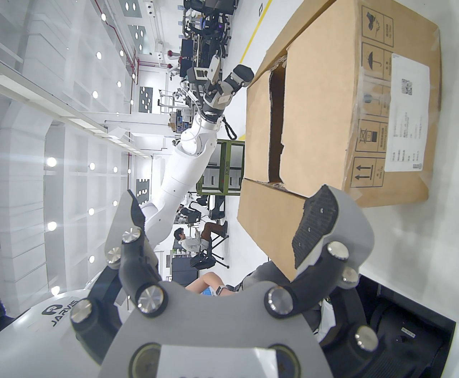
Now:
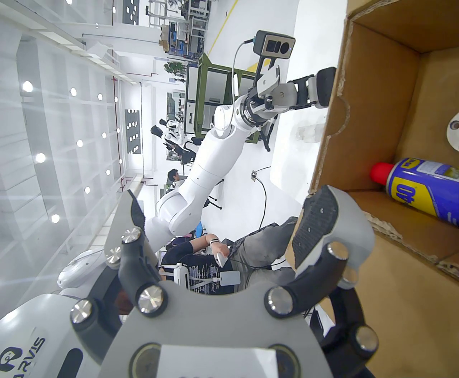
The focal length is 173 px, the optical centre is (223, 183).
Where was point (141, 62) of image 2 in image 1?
[153, 140]
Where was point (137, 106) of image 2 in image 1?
[148, 175]
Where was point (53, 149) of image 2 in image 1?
[66, 217]
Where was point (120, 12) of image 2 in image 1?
[137, 104]
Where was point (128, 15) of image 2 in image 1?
[143, 105]
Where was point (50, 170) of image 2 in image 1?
[59, 238]
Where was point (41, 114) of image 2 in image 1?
[60, 185]
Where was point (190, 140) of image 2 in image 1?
[195, 200]
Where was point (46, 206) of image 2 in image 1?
[49, 277]
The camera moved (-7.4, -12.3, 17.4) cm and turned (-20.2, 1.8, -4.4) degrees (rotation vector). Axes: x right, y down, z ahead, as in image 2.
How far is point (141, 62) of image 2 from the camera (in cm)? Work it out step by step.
Same point in image 1: (153, 140)
Lens distortion: too large to triangulate
Estimated depth ≈ 535.1 cm
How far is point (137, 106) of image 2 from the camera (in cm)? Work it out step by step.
Same point in image 1: (148, 175)
Lens distortion: small
Without the rotation = (148, 175) rotated by (20.2, -1.8, 4.4) degrees = (138, 103)
Disparity in y = 103 - 106 = -3 px, too small to triangulate
Estimated depth ≈ 585.2 cm
